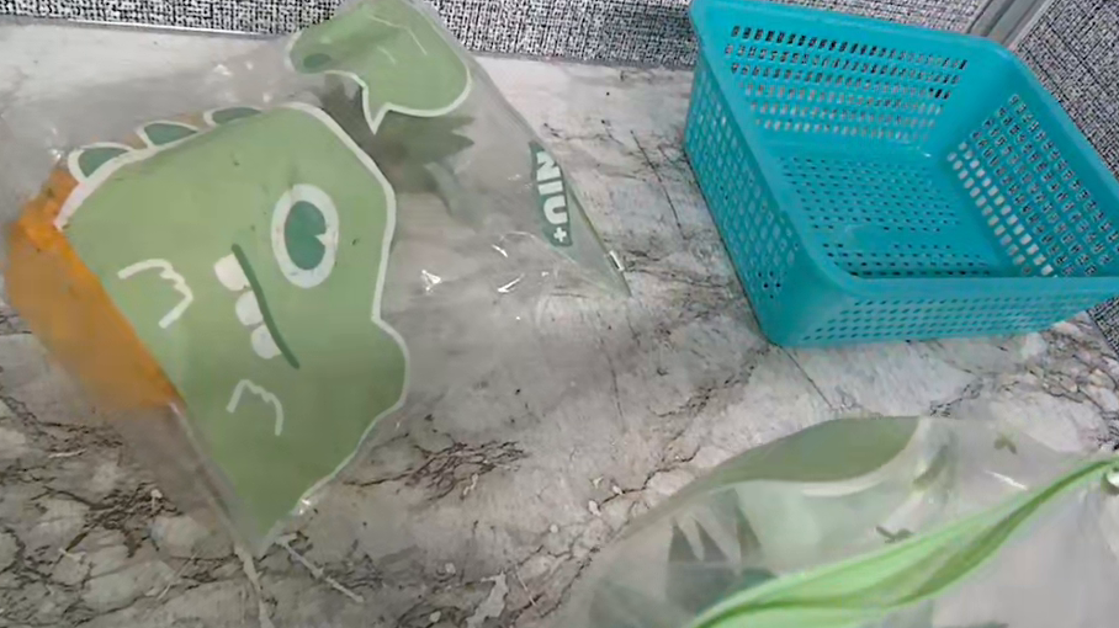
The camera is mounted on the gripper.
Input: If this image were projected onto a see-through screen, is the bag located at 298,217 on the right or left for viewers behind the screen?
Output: right
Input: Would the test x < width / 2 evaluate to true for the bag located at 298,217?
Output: yes
